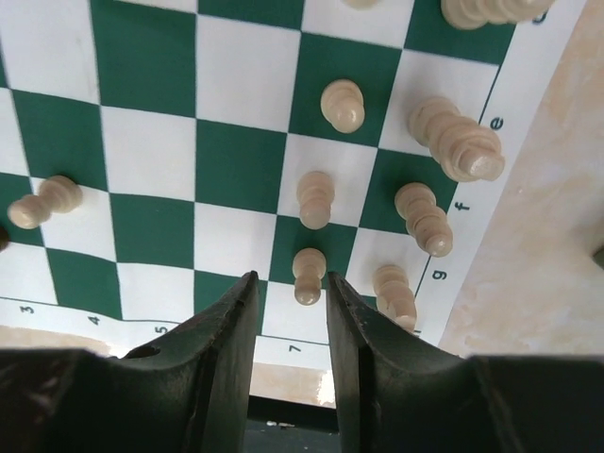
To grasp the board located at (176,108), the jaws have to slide left.
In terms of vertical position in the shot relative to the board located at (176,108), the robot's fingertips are further down.
